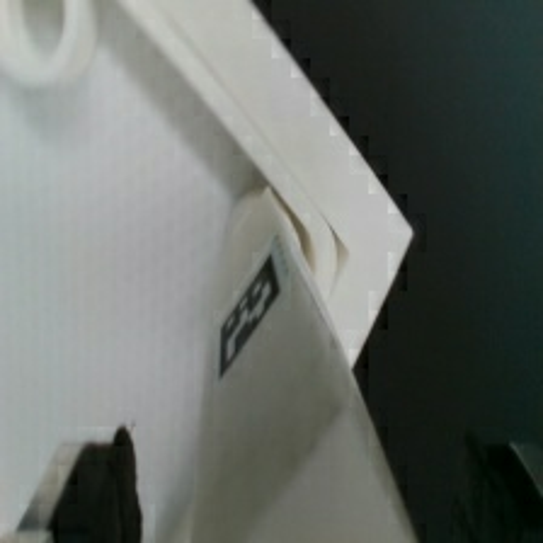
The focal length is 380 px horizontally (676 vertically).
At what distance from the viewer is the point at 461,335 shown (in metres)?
0.205

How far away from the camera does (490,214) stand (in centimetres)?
19.7

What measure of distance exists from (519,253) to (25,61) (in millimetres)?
231

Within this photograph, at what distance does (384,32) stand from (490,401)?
0.129 metres

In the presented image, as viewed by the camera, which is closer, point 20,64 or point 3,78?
point 20,64

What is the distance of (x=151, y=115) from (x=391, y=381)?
14.2cm

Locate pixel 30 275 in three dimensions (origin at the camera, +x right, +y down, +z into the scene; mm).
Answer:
(-110, 2, 173)

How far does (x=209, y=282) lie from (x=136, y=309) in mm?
35

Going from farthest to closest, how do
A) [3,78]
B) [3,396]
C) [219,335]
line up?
[3,396], [3,78], [219,335]

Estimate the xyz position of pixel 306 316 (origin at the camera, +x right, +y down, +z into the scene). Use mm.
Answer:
(6, 6, 78)

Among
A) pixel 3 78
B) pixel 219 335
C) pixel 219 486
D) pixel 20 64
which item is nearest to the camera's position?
pixel 219 486

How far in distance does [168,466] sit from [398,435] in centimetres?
12.3

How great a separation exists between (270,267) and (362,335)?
8.4 cm

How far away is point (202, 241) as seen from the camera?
7.08 inches

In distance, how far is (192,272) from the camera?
0.595 ft

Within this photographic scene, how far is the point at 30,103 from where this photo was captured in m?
0.162

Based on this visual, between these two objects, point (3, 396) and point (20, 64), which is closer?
point (20, 64)

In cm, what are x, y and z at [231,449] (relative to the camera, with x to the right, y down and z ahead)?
(-0.8, 2.0, 7.4)

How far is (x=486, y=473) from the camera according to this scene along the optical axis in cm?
7.7

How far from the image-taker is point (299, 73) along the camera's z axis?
14.9 centimetres

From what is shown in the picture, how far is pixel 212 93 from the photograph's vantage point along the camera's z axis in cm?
14.6

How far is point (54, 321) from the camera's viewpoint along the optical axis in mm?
177
